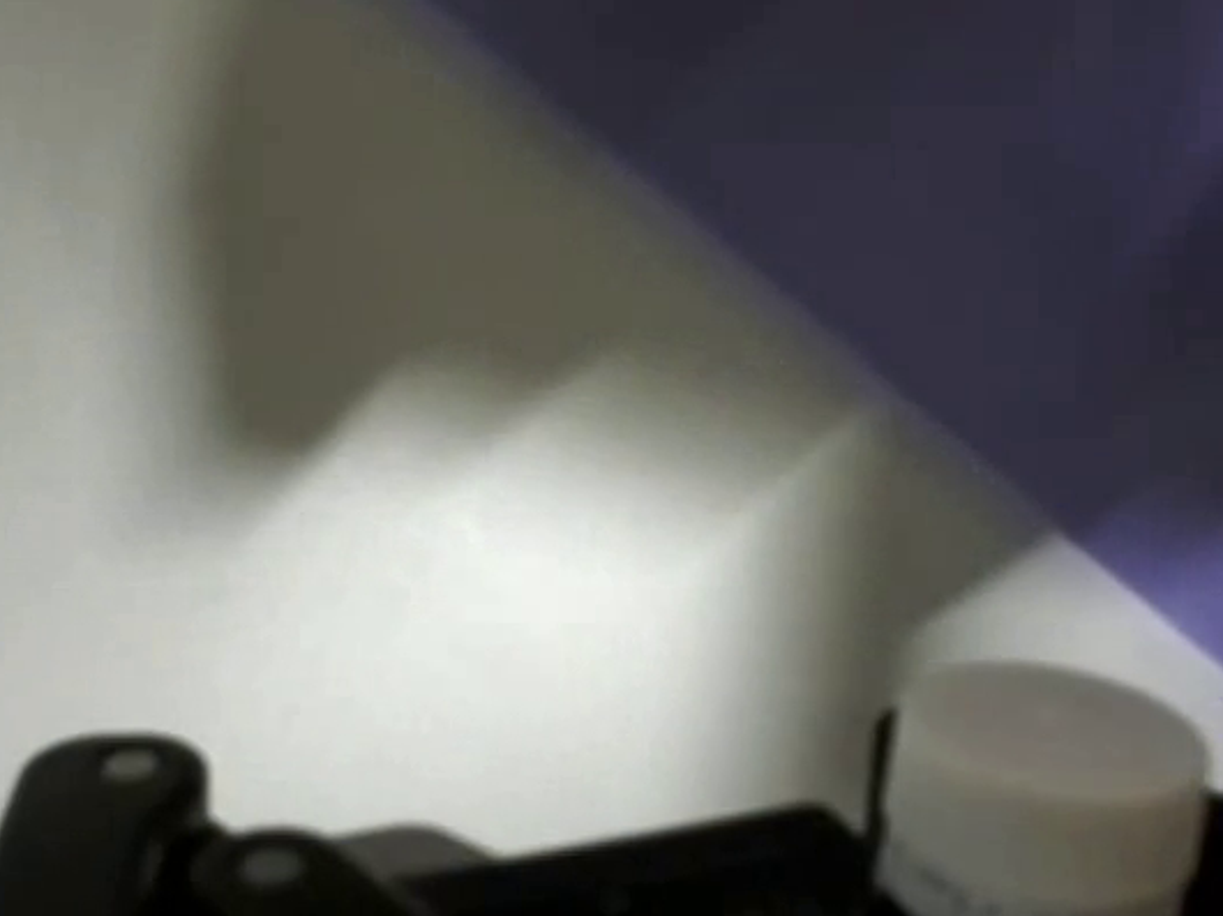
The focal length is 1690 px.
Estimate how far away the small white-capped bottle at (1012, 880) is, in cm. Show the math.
Physical span ≈ 2.3 cm
Endpoints: (880, 866), (1183, 899)
Span in the image = √((1183 − 880)² + (899 − 866)²) = 305 px
Depth = focal length × physical span / span in the image = 1690 × 2.3 / 305 = 12.7 cm
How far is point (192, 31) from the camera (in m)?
0.154
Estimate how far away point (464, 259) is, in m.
0.164
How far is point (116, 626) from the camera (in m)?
0.180
